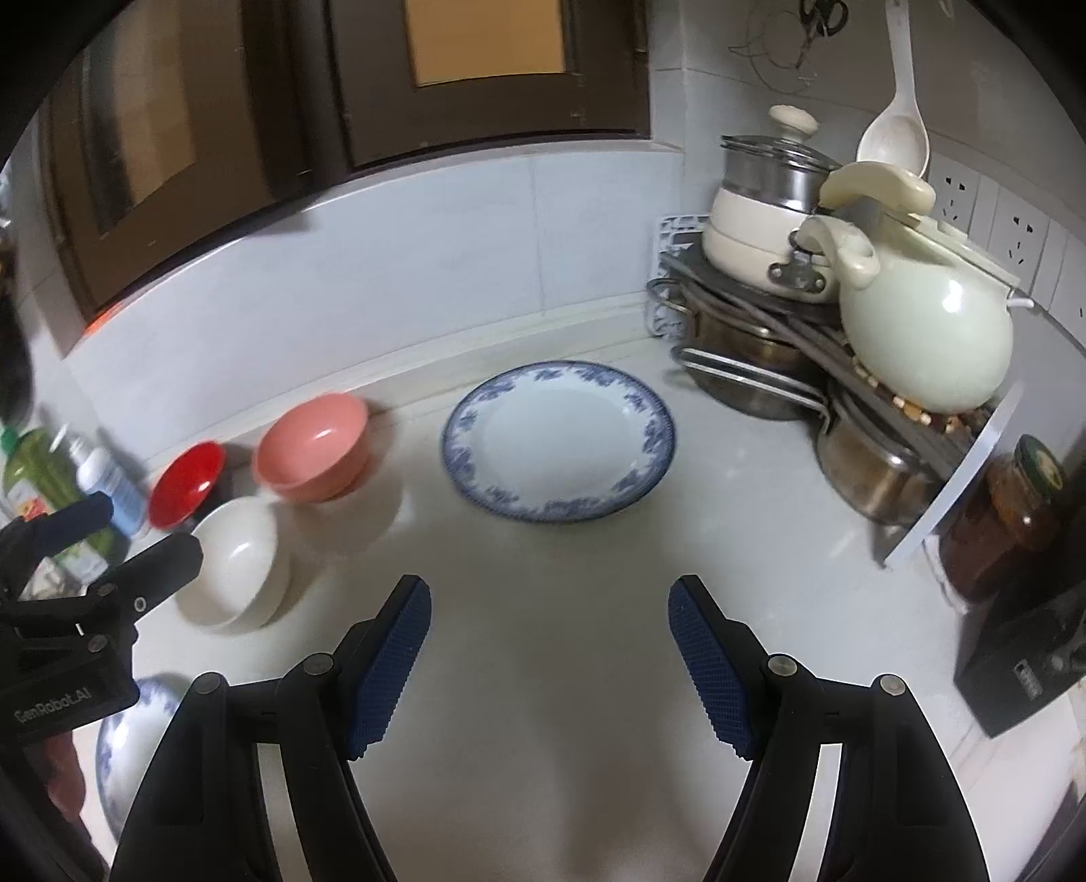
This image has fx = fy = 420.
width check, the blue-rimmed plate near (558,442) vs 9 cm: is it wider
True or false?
True

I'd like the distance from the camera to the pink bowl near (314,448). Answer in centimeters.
38.5 cm

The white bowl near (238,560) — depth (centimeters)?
30.2 cm

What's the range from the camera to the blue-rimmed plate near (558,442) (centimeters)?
38.9 cm

